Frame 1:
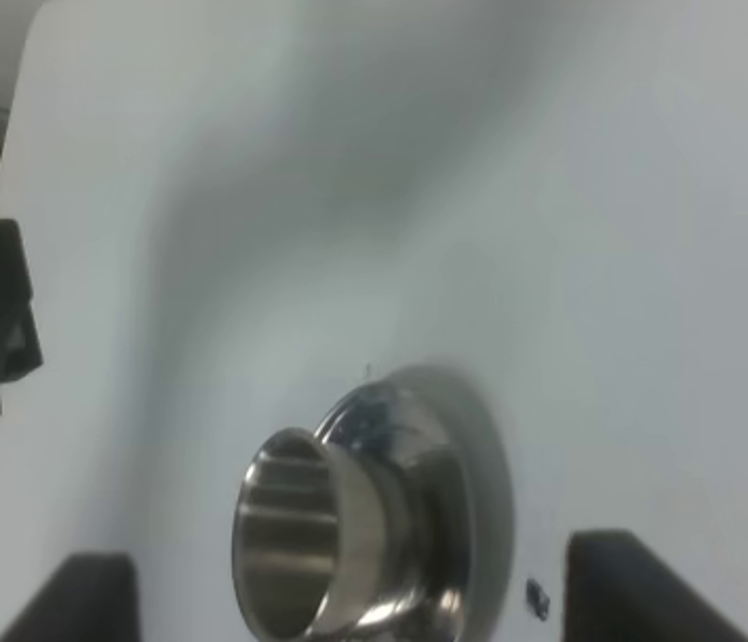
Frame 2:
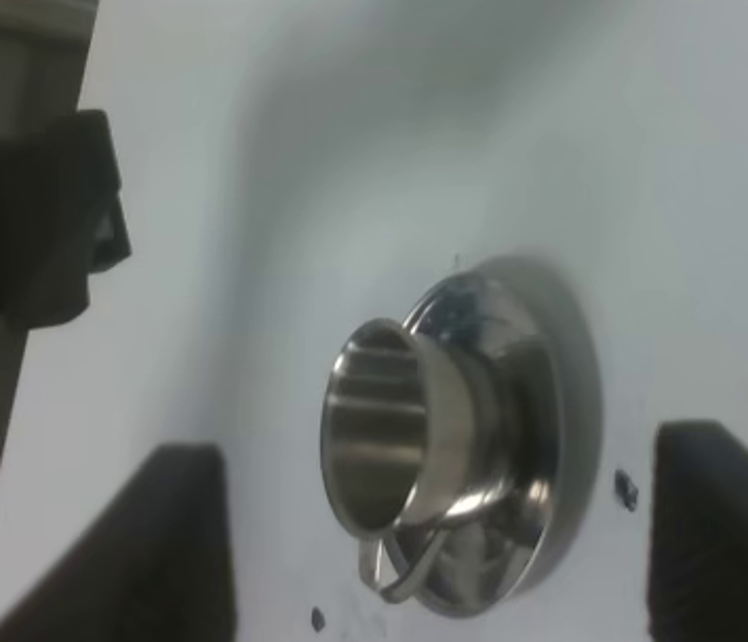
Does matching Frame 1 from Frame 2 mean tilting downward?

no

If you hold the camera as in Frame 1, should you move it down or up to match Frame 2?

down

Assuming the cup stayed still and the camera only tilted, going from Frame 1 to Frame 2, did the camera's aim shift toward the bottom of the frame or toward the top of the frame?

toward the bottom of the frame

